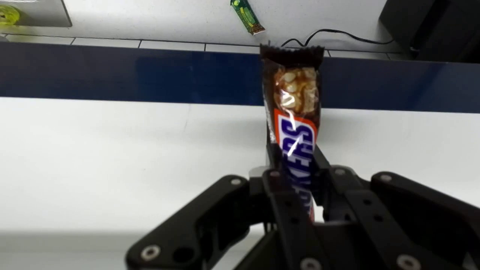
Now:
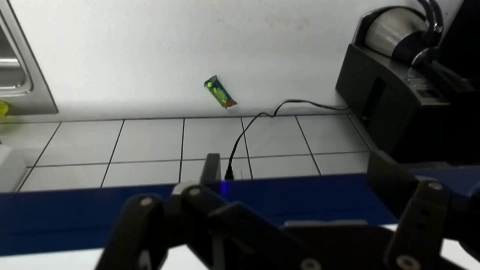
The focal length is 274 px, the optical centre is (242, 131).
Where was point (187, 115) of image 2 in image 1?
[208, 40]
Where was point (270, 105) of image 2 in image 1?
[301, 34]
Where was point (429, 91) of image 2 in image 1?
out of view
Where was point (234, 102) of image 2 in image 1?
[262, 28]
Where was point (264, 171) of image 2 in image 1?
hidden
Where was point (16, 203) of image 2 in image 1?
[9, 51]
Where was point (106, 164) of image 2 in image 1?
hidden
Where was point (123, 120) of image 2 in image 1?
[140, 40]
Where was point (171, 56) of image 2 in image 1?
out of view
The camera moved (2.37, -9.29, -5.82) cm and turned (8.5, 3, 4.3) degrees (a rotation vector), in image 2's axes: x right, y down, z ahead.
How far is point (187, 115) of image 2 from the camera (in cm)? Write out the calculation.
Same point in image 1: (208, 40)
Lens distortion: small
Corrected for the turn = (208, 40) rotated by (-8.5, -3, -4.3) degrees = (190, 86)
Parallax in y = 86 - 115 = -29 px
Pixels from centre = 86 - 131 = -45 px
Depth = (focal length * move down - pixels from centre * move ahead) / parallax = (274 * (-9.29) - (-45) * (-5.82)) / (-29) = (-2545.46 - 261.9) / (-29) = -2807.36 / (-29) = 96.8 cm
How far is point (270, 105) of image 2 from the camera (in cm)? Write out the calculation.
Same point in image 1: (301, 34)
Lens distortion: small
Corrected for the turn = (301, 34) rotated by (-8.5, -3, -4.3) degrees = (278, 75)
Parallax in y = 75 - 105 = -30 px
Pixels from centre = 75 - 131 = -56 px
Depth = (focal length * move down - pixels from centre * move ahead) / parallax = (274 * (-9.29) - (-56) * (-5.82)) / (-30) = (-2545.46 - 325.92) / (-30) = -2871.38 / (-30) = 95.7 cm
